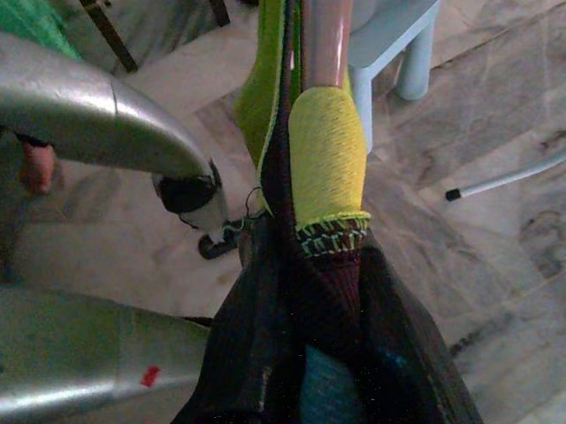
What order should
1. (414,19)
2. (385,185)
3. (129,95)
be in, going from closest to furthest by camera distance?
(129,95)
(414,19)
(385,185)

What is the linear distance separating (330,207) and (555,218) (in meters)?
0.987

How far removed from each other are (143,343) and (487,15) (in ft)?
4.353

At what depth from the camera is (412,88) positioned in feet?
3.194

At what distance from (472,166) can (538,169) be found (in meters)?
0.149

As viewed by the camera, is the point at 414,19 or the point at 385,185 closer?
the point at 414,19

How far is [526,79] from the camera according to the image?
99.8 cm

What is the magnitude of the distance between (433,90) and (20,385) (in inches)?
42.97

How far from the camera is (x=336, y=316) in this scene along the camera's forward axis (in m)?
0.062

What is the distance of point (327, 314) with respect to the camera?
0.205ft

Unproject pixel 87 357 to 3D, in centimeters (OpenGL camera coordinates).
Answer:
(-15.4, -11.9, -28.2)

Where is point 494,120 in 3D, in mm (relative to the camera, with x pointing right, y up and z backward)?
(570, 234, -954)

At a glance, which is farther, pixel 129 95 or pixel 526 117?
pixel 526 117

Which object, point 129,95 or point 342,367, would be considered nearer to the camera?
point 342,367

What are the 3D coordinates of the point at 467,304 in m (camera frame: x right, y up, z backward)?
(0.402, -0.211, -0.774)

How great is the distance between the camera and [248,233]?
0.266 feet

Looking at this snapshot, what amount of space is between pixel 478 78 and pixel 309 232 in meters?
1.167

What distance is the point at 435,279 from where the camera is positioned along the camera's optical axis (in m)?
0.805

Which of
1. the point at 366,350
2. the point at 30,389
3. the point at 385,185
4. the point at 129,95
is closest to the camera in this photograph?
the point at 366,350

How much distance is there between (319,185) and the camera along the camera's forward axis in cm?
7.1

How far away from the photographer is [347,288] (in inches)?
2.56

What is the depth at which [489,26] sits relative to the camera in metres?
1.100

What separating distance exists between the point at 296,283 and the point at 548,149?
108.3 centimetres
